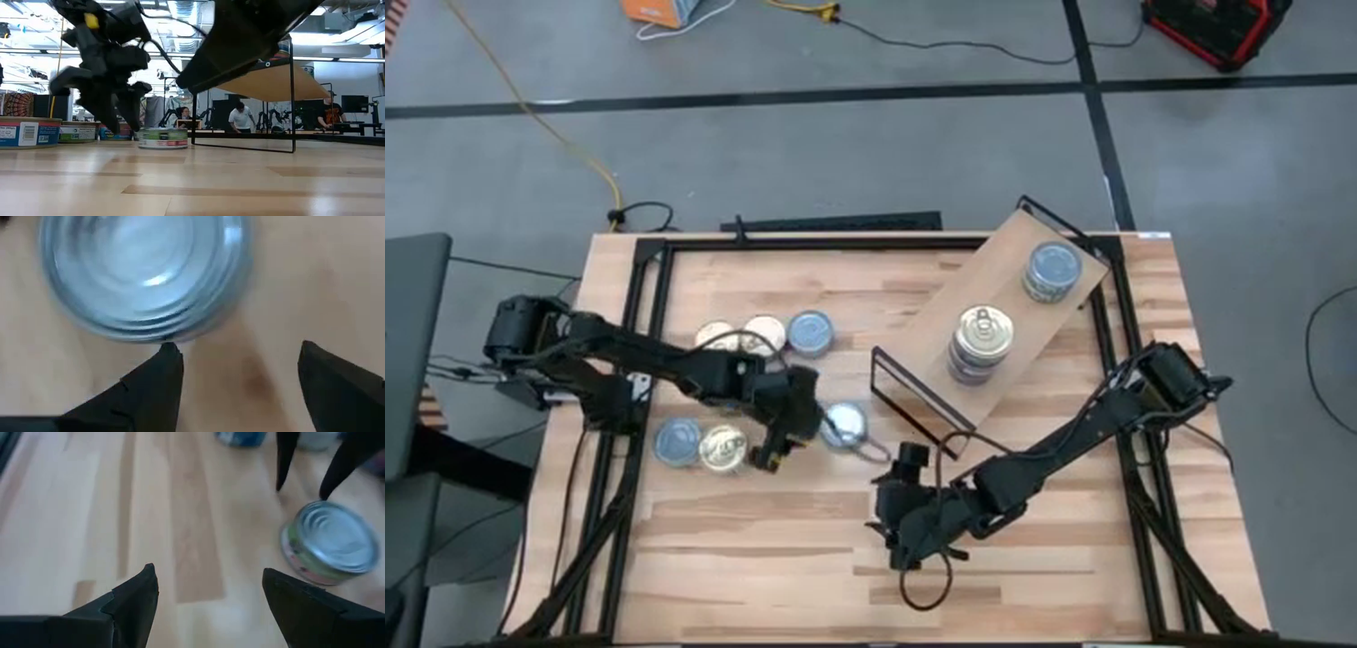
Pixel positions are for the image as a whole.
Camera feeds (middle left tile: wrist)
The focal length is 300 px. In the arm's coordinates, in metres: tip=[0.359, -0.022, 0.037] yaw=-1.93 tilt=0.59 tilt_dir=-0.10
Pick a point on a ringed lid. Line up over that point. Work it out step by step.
Ringed lid: pixel (141, 241)
Going straight down, the gripper lands at: (244, 361)
Gap right in the image: about -0.044 m
Gap up in the image: about 0.054 m
Image right, in the arm's axes = (cos(yaw), sin(yaw)) = (cos(-1.93), sin(-1.93)) = (-0.352, -0.936)
Image up, in the arm's axes = (-sin(yaw), cos(yaw)) = (0.936, -0.352)
Move = gap right * image right + gap up * image up = -0.044 * (-0.352, -0.936) + 0.054 * (0.936, -0.352) = (0.066, 0.022) m
New position = tip + move = (0.359, -0.022) + (0.066, 0.022) = (0.425, 0.000) m
Distance to move = sqrt(0.066^2 + 0.022^2) = 0.070 m
Lined up before moving (within 0.02 m)? 0.070 >= 0.02, so no
